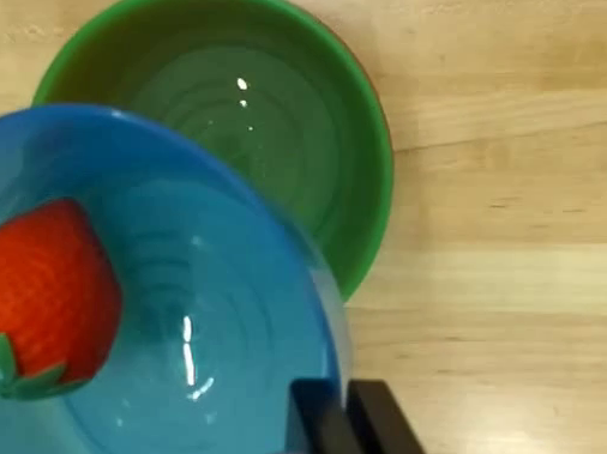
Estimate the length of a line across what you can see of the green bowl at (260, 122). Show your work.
True size: about 11.8 cm
Edges: (99, 13), (392, 197)
Size in pixels = sqrt((392 - 99)^2 + (197 - 13)^2) = 346 px
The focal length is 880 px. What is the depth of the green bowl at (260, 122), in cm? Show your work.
Depth = focal length * true size / size in pixels = 880 * 11.8 / 346 = 30.0 cm
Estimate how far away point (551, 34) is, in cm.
29.6
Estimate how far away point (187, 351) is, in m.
0.225
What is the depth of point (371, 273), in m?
0.339
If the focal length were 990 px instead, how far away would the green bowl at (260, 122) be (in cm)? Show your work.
Depth = focal length * true size / size in pixels = 990 * 11.8 / 346 = 33.8 cm
